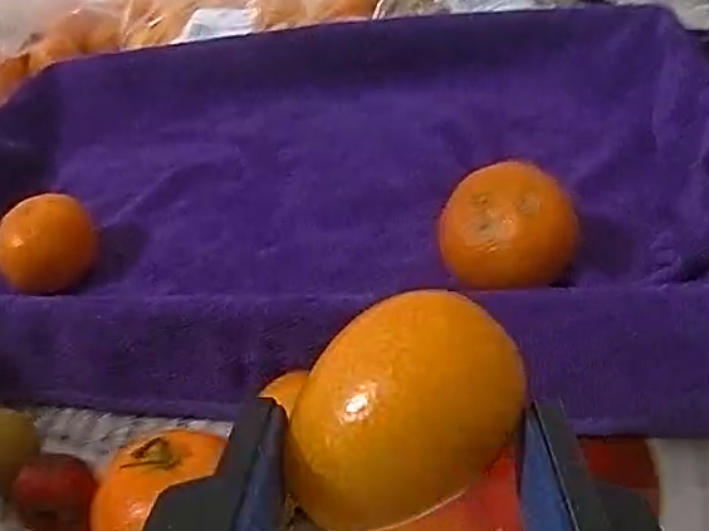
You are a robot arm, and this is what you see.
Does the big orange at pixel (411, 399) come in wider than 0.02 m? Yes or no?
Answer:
yes
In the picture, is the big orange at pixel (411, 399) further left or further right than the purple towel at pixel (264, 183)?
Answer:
right
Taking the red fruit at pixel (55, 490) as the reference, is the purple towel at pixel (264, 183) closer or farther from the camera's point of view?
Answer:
farther
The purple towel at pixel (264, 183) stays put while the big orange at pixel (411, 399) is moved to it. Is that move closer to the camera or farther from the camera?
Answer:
farther
